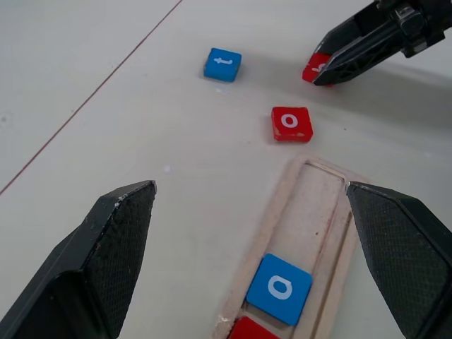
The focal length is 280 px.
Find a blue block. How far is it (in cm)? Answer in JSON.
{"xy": [278, 291], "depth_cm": 15.9}
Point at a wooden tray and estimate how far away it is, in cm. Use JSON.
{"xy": [308, 229], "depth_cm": 18.7}
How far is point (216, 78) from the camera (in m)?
0.251
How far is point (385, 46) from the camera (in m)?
0.218
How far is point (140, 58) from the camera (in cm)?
25.7
